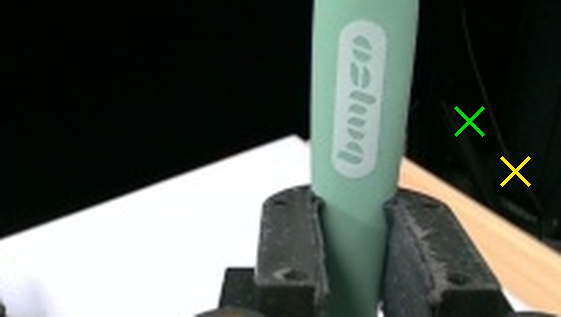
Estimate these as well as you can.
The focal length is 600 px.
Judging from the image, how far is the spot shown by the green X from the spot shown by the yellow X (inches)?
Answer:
7.0 inches
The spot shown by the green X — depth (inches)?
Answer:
61.6 inches
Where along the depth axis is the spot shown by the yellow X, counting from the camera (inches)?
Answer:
58.8 inches
